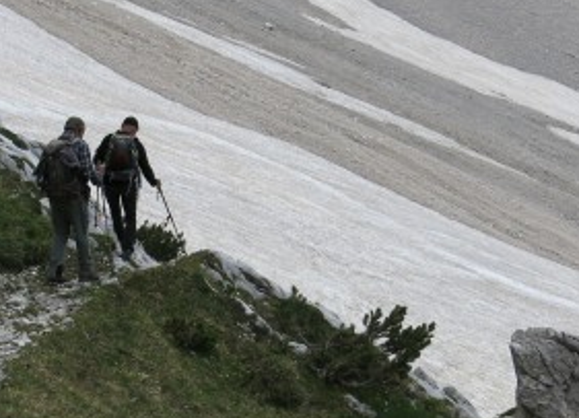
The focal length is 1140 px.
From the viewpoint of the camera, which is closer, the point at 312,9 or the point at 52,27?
the point at 52,27

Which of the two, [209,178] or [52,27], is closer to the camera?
[209,178]

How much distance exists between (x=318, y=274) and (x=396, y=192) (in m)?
12.9

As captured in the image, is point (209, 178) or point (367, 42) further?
point (367, 42)

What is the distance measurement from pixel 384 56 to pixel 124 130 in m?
46.5

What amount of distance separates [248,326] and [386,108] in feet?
121

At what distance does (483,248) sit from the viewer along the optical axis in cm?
3953

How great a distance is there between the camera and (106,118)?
36388mm

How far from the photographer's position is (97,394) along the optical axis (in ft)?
49.7

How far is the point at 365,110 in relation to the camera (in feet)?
177

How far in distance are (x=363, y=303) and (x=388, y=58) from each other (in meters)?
37.2

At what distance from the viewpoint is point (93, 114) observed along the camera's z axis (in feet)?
119

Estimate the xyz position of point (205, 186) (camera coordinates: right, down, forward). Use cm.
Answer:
(-250, -67, 3365)

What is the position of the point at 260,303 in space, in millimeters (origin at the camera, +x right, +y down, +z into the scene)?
(-545, 1738, 21165)

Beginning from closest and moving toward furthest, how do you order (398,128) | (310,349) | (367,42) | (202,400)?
(202,400) → (310,349) → (398,128) → (367,42)

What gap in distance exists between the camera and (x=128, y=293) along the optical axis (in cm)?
1885

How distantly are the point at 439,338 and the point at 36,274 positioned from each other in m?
13.6

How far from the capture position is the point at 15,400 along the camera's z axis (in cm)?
1368

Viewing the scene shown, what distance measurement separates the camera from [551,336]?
62.6 feet

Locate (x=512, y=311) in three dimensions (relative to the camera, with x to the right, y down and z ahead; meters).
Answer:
(6.28, 2.90, 33.60)

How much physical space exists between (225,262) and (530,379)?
6.02 metres

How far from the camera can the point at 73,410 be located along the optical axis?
13974mm

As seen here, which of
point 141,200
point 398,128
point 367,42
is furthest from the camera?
point 367,42
